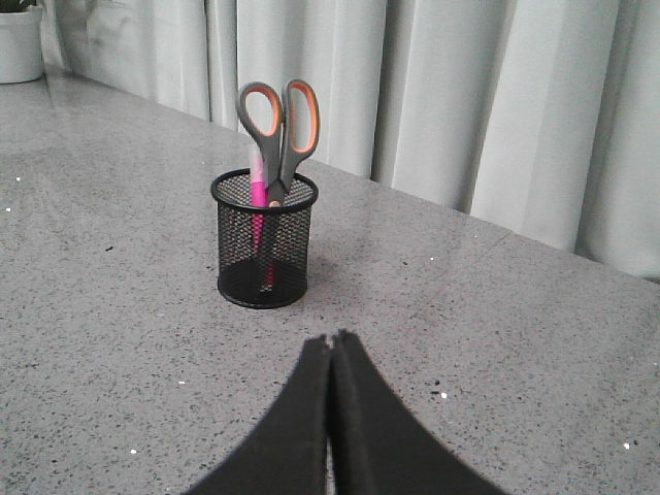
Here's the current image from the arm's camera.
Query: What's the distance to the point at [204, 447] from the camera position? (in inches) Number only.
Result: 11.9
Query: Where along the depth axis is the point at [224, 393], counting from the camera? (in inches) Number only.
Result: 13.5
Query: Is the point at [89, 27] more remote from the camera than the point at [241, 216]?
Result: Yes
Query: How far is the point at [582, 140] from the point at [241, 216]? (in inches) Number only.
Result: 15.1
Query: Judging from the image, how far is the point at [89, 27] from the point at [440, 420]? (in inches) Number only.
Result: 40.4
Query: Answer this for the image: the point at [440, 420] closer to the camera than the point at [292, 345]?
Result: Yes
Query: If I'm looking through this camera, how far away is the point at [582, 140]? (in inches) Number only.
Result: 21.7
